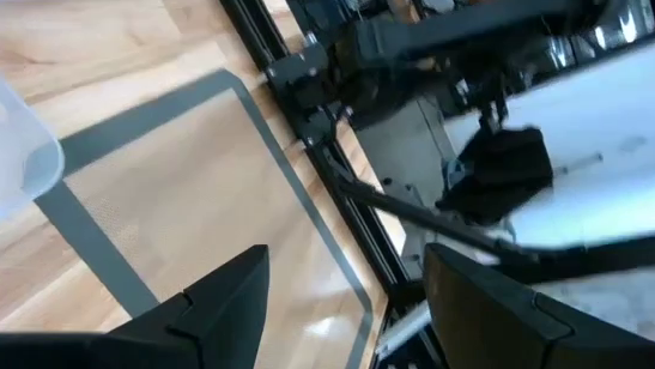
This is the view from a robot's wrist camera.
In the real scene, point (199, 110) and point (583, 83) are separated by 163.7 inches, point to point.
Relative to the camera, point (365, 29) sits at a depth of 18.9 inches.
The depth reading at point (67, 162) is 11.3 inches.
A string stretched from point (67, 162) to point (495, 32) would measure 18.4 inches.
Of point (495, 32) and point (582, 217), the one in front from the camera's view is point (495, 32).
